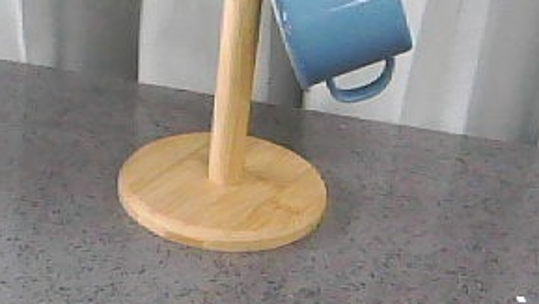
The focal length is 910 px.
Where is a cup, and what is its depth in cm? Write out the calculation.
Position in the image: (338, 4)
Endpoints: (286, 43), (404, 9)
Span in the image = sqrt((404 - 286)^2 + (43 - 9)^2) = 123 px
Actual span ≈ 6.8 cm
Distance from the camera = focal length * actual span / span in the image = 910 * 6.8 / 123 = 50.3 cm
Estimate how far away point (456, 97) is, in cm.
69.2
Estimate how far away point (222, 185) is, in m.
0.565
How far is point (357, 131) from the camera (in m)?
0.682
